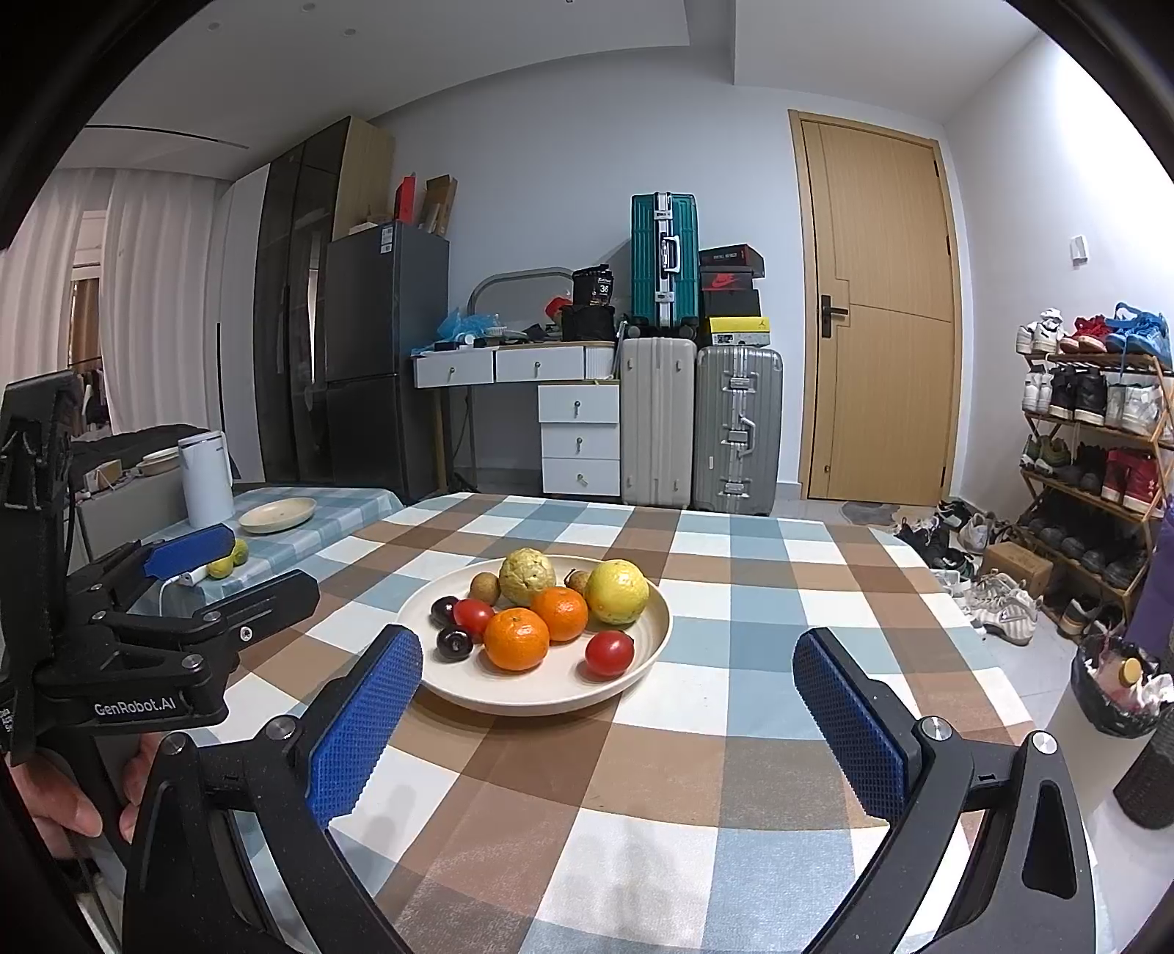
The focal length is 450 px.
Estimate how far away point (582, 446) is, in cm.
229.2
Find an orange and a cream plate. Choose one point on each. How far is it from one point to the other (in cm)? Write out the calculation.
Orange: at (515, 634), depth ≈ 31.3 cm
Cream plate: at (560, 684), depth ≈ 31.2 cm
Offset across the image ≈ 4.9 cm
Depth offset = 31.3 − 31.2 = 0.1 cm
Total distance = √(offset across the image² + depth offset²) = √(4.9² + 0.1²) = 4.9 cm
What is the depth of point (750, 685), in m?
0.31
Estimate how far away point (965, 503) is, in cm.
238.6
